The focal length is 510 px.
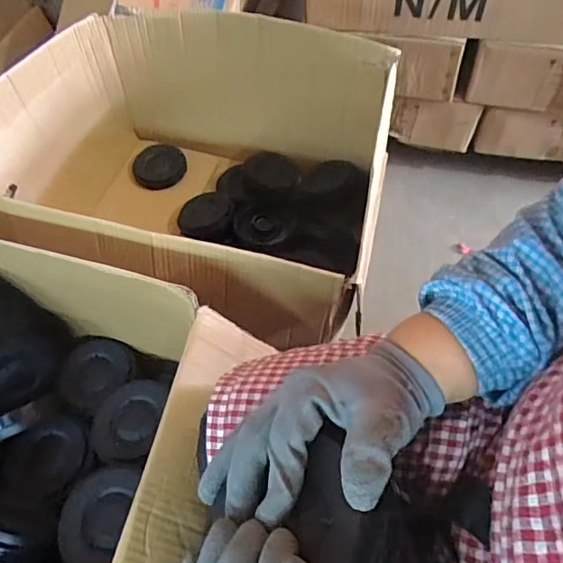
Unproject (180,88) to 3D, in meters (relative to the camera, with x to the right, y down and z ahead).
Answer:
(-0.220, -0.422, 1.083)

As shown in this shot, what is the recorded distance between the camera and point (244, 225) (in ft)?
3.385

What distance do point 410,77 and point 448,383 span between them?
4.225 ft

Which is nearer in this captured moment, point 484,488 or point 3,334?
point 484,488

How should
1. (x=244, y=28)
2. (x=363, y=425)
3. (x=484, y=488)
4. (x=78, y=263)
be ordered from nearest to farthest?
(x=363, y=425), (x=484, y=488), (x=78, y=263), (x=244, y=28)

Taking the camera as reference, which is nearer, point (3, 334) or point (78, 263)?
point (78, 263)

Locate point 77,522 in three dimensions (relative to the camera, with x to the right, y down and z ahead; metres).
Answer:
(-0.233, 0.274, 0.588)

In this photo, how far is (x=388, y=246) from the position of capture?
1.631 m

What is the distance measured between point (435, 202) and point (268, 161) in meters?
0.751

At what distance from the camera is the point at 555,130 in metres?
1.485

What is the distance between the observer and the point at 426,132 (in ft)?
5.201

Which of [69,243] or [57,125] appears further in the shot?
[57,125]

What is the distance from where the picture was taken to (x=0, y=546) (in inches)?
21.63

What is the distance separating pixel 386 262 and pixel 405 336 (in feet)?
4.188

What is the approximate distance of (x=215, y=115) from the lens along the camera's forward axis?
1.161 m

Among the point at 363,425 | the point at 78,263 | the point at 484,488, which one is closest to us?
the point at 363,425

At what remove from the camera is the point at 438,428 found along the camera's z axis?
0.378 metres

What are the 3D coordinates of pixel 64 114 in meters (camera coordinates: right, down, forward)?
(-0.433, -0.334, 0.975)

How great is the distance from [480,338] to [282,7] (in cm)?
200.7

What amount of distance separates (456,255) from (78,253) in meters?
1.120

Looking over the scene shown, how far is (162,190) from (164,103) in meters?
0.195

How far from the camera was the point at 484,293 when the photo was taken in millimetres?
346

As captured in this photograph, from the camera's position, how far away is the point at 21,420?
66.2 cm
